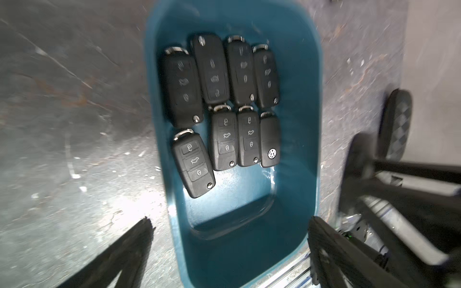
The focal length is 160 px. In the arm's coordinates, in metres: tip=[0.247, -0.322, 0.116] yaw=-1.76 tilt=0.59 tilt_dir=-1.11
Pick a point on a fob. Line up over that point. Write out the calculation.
Fob: at (192, 161)
Spot straight below the gripper: (192, 181)
Gap right in the picture ≈ 0.001 m
Gap up in the picture ≈ 0.020 m
Picture right, in the arm's axes = (cos(yaw), sin(yaw)) = (cos(-1.76), sin(-1.76)) = (-0.188, -0.982)
Picture up, in the arm's axes = (-sin(yaw), cos(yaw)) = (0.982, -0.188)
Move = gap right × picture right + gap up × picture up = 0.001 × (-0.188, -0.982) + 0.020 × (0.982, -0.188) = (0.019, -0.005) m
Target = tip + move = (0.247, -0.322) + (0.019, -0.005) = (0.266, -0.327) m
Length of the move = √(0.019² + (-0.005)²) = 0.01965 m
Lined up to begin with (within 0.02 m)? 0.01965 < 0.02, so yes
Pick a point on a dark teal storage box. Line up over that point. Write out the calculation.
Dark teal storage box: at (239, 229)
Spot straight below the gripper: (192, 181)
Gap right in the picture ≈ 0.061 m
Gap up in the picture ≈ -0.076 m
Picture right, in the arm's axes = (cos(yaw), sin(yaw)) = (cos(-1.76), sin(-1.76)) = (-0.188, -0.982)
Picture up, in the arm's axes = (-sin(yaw), cos(yaw)) = (0.982, -0.188)
Move = gap right × picture right + gap up × picture up = 0.061 × (-0.188, -0.982) + (-0.076) × (0.982, -0.188) = (-0.086, -0.046) m
Target = tip + move = (0.247, -0.322) + (-0.086, -0.046) = (0.161, -0.368) m
Length of the move = √((-0.086)² + (-0.046)²) = 0.098 m
Lined up to begin with (within 0.02 m)? 0.098 ≥ 0.02, so no
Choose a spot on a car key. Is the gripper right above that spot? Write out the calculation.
Car key: at (247, 117)
Spot straight below the gripper: (192, 181)
Gap right in the picture ≈ 0.066 m
Gap up in the picture ≈ 0.061 m
Picture right, in the arm's axes = (cos(yaw), sin(yaw)) = (cos(-1.76), sin(-1.76)) = (-0.188, -0.982)
Picture up, in the arm's axes = (-sin(yaw), cos(yaw)) = (0.982, -0.188)
Move = gap right × picture right + gap up × picture up = 0.066 × (-0.188, -0.982) + 0.061 × (0.982, -0.188) = (0.047, -0.076) m
Target = tip + move = (0.247, -0.322) + (0.047, -0.076) = (0.294, -0.398) m
Length of the move = √(0.047² + (-0.076)²) = 0.089 m
Lined up (within 0.02 m)? 0.089 ≥ 0.02, so no
